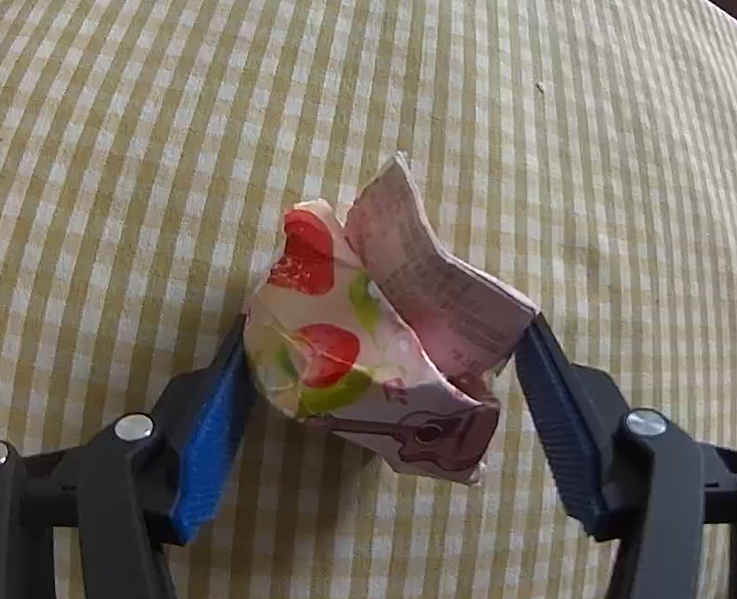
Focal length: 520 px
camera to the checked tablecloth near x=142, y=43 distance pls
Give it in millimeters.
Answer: 133 millimeters.
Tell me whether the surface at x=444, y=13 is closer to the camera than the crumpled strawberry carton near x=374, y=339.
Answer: No.
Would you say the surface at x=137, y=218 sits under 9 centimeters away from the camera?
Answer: No.
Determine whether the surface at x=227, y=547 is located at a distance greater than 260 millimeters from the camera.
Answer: No.
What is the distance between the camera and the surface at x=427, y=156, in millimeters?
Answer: 154 millimeters.
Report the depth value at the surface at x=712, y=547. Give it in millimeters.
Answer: 159 millimeters.
